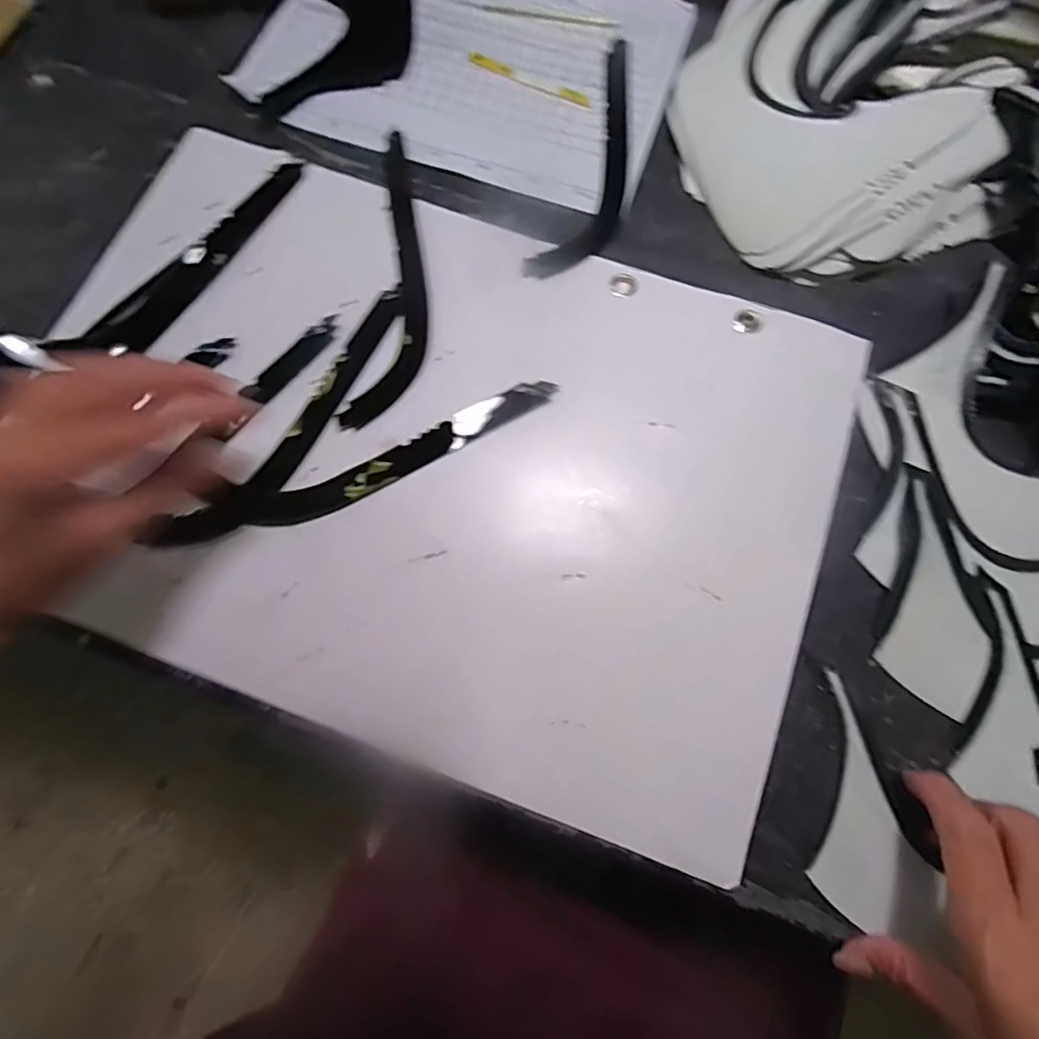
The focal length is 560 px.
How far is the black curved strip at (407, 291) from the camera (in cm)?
35.6
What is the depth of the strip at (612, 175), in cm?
38.4
